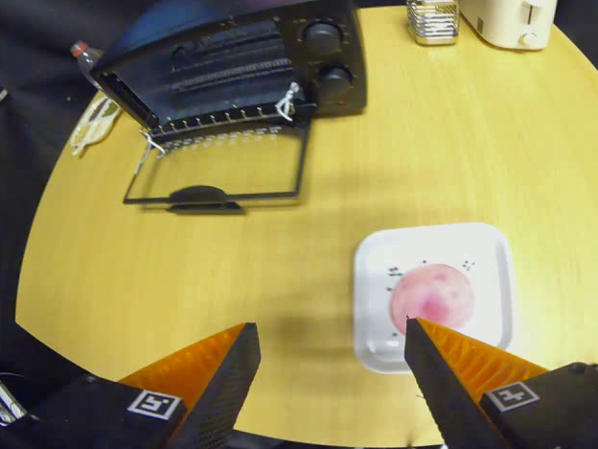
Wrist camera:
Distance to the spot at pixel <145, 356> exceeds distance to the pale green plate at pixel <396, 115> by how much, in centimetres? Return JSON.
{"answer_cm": null}
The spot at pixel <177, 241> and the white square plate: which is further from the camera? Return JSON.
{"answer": "spot at pixel <177, 241>"}
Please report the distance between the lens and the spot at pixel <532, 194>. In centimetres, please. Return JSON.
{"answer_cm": 27.7}
